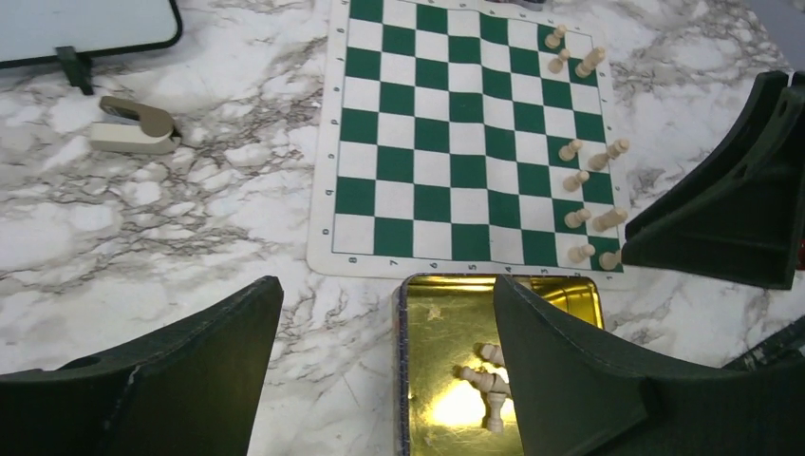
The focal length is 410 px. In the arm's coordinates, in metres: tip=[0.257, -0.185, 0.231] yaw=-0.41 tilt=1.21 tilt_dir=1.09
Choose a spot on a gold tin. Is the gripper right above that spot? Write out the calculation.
Gold tin: at (445, 313)
Where the gripper would land: (349, 337)
Gap right in the picture: about 0.085 m
Gap up in the picture: about 0.023 m
Picture right, in the arm's axes = (cos(yaw), sin(yaw)) = (cos(-0.41), sin(-0.41)) = (0.917, -0.399)
Picture up, in the arm's axes = (-sin(yaw), cos(yaw)) = (0.399, 0.917)
Move = gap right * picture right + gap up * picture up = 0.085 * (0.917, -0.399) + 0.023 * (0.399, 0.917) = (0.087, -0.013) m
Goal = tip + move = (0.257, -0.185) + (0.087, -0.013) = (0.344, -0.198) m
Distance to move = sqrt(0.087^2 + (-0.013)^2) = 0.088 m
Lined up (within 0.02 m)? 0.088 >= 0.02, so no
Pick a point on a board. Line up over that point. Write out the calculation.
Board: at (451, 114)
Where the gripper would land: (349, 337)
Gap right in the picture: about 0.096 m
Gap up in the picture: about 0.228 m
Picture right, in the arm's axes = (cos(yaw), sin(yaw)) = (cos(-0.41), sin(-0.41)) = (0.917, -0.399)
Picture up, in the arm's axes = (-sin(yaw), cos(yaw)) = (0.399, 0.917)
Move = gap right * picture right + gap up * picture up = 0.096 * (0.917, -0.399) + 0.228 * (0.399, 0.917) = (0.179, 0.171) m
Goal = tip + move = (0.257, -0.185) + (0.179, 0.171) = (0.436, -0.014) m
Distance to move = sqrt(0.179^2 + 0.171^2) = 0.248 m
Already lined up (within 0.02 m)? 0.248 >= 0.02, so no
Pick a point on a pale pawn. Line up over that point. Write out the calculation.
Pale pawn: at (582, 252)
Where the gripper would land: (349, 337)
Gap right in the picture: about 0.220 m
Gap up in the picture: about 0.081 m
Picture right, in the arm's axes = (cos(yaw), sin(yaw)) = (cos(-0.41), sin(-0.41)) = (0.917, -0.399)
Picture up, in the arm's axes = (-sin(yaw), cos(yaw)) = (0.399, 0.917)
Move = gap right * picture right + gap up * picture up = 0.220 * (0.917, -0.399) + 0.081 * (0.399, 0.917) = (0.234, -0.014) m
Goal = tip + move = (0.257, -0.185) + (0.234, -0.014) = (0.491, -0.199) m
Distance to move = sqrt(0.234^2 + (-0.014)^2) = 0.234 m
Already lined up (within 0.02 m)? 0.234 >= 0.02, so no
